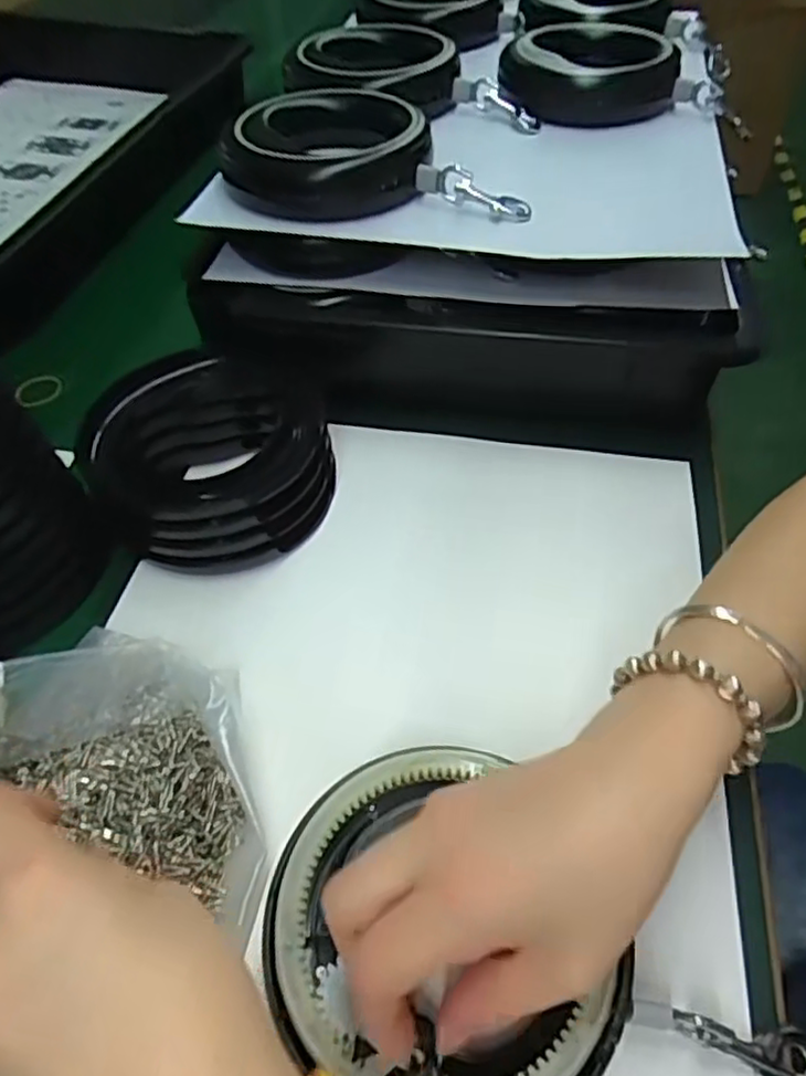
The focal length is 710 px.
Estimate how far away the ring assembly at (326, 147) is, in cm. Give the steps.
Edge pixels: (218, 153), (432, 153)
Real size ≈ 13.6 cm
Size in pixels = 432 - 218 = 214 px
Distance = focal length × real size / size in pixels = 710 × 13.6 / 214 = 45.1 cm
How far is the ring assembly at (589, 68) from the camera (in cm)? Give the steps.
Edge pixels: (498, 74), (681, 74)
Real size ≈ 13.8 cm
Size in pixels = 681 - 498 = 183 px
Distance = focal length × real size / size in pixels = 710 × 13.8 / 183 = 53.5 cm
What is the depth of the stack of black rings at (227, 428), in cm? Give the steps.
Edge pixels: (75, 459), (335, 459)
Real size ≈ 15.0 cm
Size in pixels = 335 - 75 = 260 px
Distance = focal length × real size / size in pixels = 710 × 15.0 / 260 = 41.0 cm
